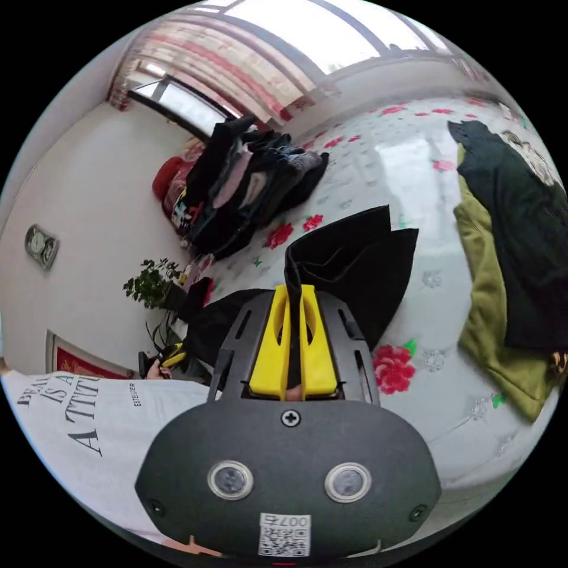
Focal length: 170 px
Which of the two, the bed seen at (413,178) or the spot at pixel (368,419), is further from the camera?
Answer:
The bed seen at (413,178)
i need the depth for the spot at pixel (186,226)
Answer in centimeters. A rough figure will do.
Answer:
About 59 cm
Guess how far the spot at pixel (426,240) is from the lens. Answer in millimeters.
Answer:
About 217 mm
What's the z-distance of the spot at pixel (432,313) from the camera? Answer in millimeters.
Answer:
About 176 mm
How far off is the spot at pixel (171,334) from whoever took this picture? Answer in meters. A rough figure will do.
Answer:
About 0.97 m
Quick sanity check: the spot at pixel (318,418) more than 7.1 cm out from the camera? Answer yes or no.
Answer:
No
